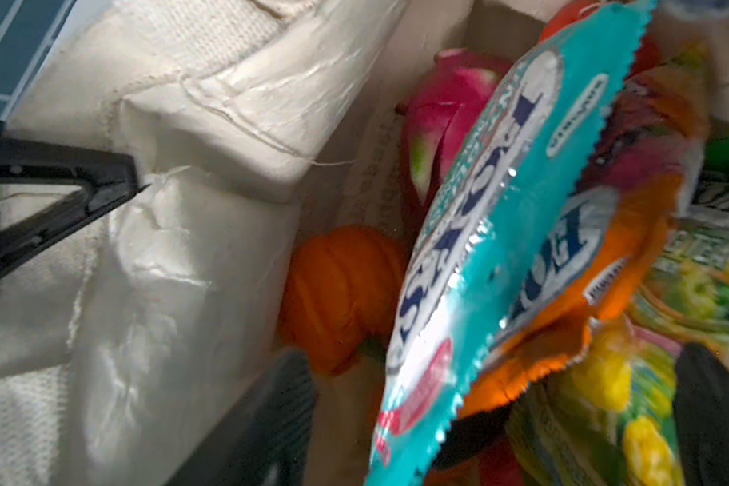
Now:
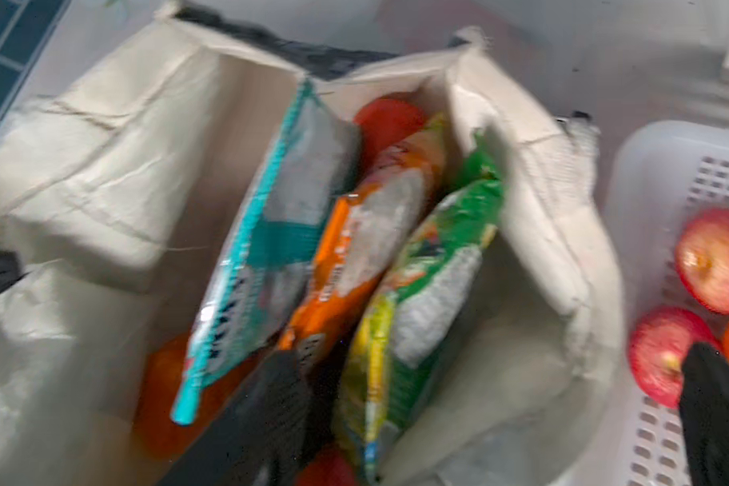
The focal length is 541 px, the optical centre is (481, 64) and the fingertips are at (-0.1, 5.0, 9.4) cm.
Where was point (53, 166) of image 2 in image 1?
[187, 58]
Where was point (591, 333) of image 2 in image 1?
out of view
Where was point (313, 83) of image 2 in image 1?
out of view
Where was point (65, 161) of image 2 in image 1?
[206, 55]
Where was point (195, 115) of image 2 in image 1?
[391, 3]
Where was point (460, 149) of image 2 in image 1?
out of view
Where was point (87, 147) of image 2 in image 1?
[240, 38]
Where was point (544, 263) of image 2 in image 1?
out of view
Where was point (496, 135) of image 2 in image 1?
out of view
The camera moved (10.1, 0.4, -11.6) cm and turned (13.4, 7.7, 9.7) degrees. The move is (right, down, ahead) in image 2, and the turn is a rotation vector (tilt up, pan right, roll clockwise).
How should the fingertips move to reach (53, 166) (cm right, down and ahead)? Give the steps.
Match in image 1: (187, 58)
Lens distortion: small, but non-square pixels can throw off triangulation
Estimated depth ≈ 25.8 cm
Right of the camera ≈ -20.5 cm
Down from the camera ≈ 4.5 cm
Offset = (right, down, depth) - fingertips = (-20.5, 4.5, 25.8) - (-0.1, 5.0, 9.4) = (-20.4, -0.5, 16.4) cm
Between the fingers? no
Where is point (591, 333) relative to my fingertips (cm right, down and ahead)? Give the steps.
Match in image 1: out of view, so can't triangulate
Estimated depth ≈ 29.0 cm
Right of the camera ≈ 5.9 cm
Down from the camera ≈ 13.4 cm
Offset = (right, down, depth) - fingertips = (5.9, 13.4, 29.0) - (-0.1, 5.0, 9.4) = (6.0, 8.4, 19.6) cm
Between the fingers? no
